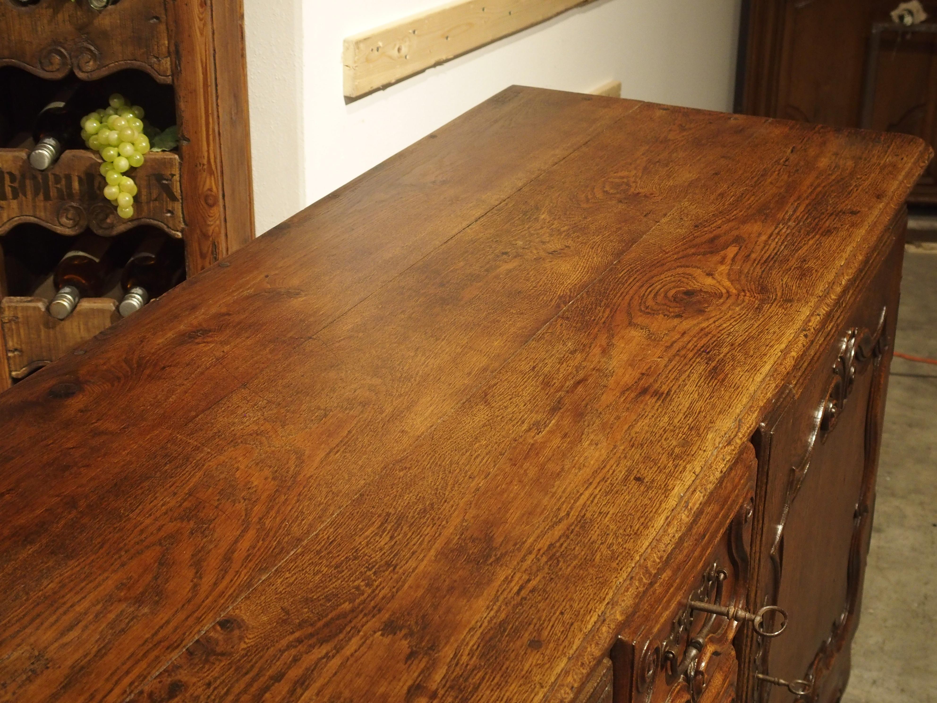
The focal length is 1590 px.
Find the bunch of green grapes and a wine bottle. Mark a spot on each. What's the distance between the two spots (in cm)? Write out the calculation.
Bunch of green grapes: pixel (117, 148), depth ≈ 194.0 cm
Wine bottle: pixel (55, 127), depth ≈ 201.9 cm
Offset across the image ≈ 10.2 cm
Depth offset = 201.9 - 194.0 = 7.9 cm
Total distance = √(offset across the image² + depth offset²) = √(10.2² + 7.9²) = 12.9 cm
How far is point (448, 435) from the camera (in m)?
1.400
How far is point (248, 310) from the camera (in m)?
1.565
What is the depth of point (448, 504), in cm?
133.3
